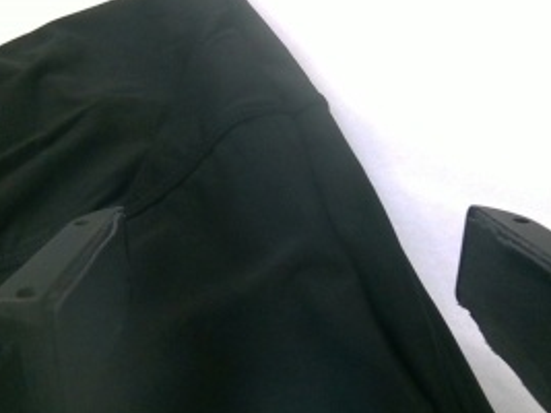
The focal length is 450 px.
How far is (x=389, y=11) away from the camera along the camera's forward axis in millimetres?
212

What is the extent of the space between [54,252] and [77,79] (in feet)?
0.52

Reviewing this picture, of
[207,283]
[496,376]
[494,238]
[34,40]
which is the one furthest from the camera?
[34,40]

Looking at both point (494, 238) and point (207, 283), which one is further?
point (207, 283)

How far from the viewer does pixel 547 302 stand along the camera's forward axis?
73mm

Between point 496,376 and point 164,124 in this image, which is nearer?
point 496,376

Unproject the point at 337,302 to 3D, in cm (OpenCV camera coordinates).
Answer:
(1.6, 2.6, 12.2)

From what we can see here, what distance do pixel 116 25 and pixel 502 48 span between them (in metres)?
0.18

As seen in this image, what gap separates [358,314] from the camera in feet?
0.39

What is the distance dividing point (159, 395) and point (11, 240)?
3.63 inches

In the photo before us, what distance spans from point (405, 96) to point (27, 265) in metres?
0.15

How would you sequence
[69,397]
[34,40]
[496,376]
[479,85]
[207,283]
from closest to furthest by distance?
[69,397] < [496,376] < [207,283] < [479,85] < [34,40]

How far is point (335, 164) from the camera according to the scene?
163 millimetres

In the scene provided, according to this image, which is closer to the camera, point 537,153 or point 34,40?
point 537,153

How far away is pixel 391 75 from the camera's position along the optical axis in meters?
0.19

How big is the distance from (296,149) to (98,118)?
0.287ft

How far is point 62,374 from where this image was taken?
6.1 centimetres

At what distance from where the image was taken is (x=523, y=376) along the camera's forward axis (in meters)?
0.08

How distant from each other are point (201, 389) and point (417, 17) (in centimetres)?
18.3

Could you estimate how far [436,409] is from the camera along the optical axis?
0.10m

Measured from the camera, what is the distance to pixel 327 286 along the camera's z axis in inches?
4.97

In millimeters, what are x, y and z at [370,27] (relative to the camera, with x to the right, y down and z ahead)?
(43, -82, 207)

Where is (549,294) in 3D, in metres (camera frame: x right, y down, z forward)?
(0.043, 0.014, 0.072)
